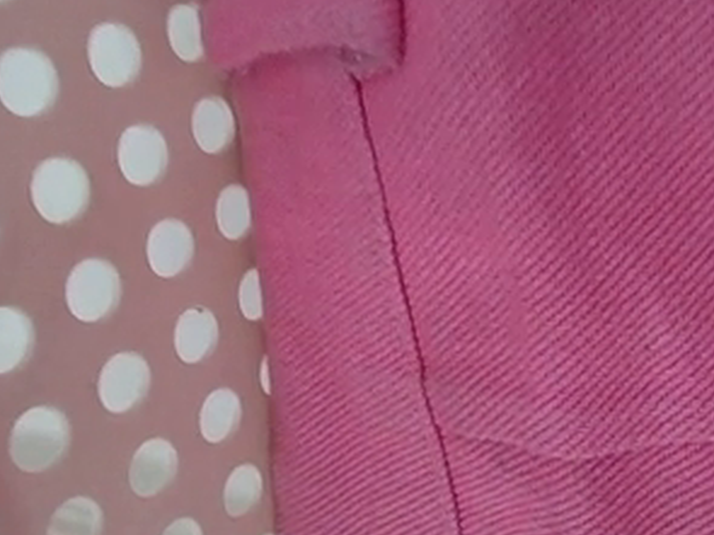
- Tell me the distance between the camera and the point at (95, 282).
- The point at (95, 282) sits about 0.133 m away.
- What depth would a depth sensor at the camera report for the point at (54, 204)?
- I'd estimate 0.128 m.
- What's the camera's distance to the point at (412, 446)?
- About 0.149 m from the camera.
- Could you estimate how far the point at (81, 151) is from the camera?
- Looks like 0.131 m.
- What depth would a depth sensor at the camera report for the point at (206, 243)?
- Roughly 0.152 m.
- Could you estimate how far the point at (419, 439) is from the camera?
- Approximately 0.148 m.
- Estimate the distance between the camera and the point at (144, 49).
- The depth is 0.140 m.
